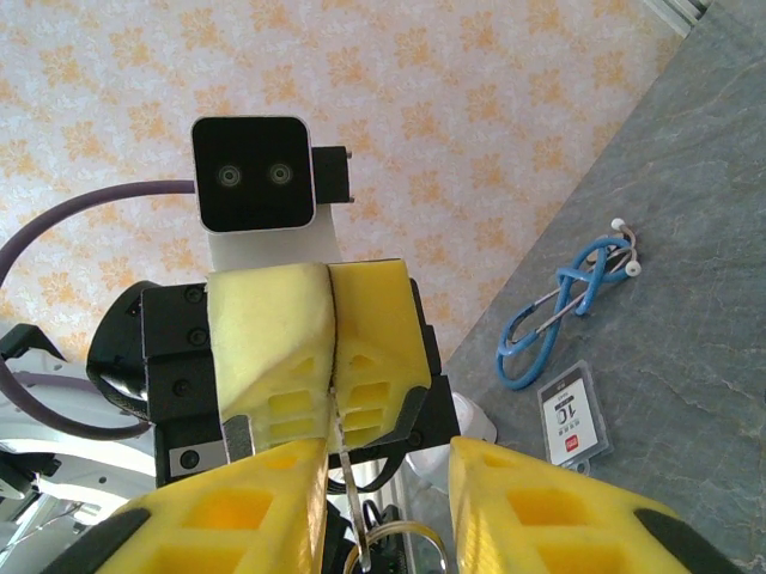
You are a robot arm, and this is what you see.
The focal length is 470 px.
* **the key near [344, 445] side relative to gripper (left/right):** Left
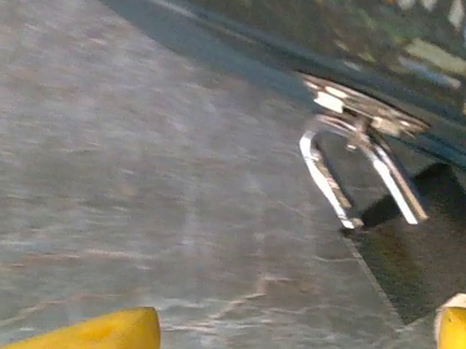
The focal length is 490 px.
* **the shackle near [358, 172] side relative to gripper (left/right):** Right
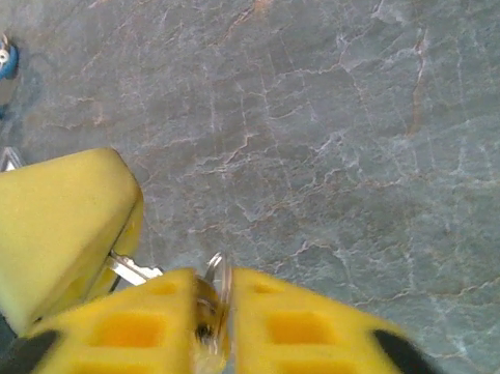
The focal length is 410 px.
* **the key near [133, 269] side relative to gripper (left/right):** Left
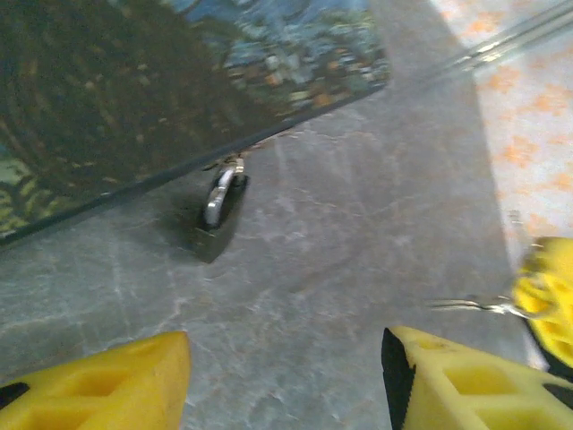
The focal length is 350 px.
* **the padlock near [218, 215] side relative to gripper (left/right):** Left
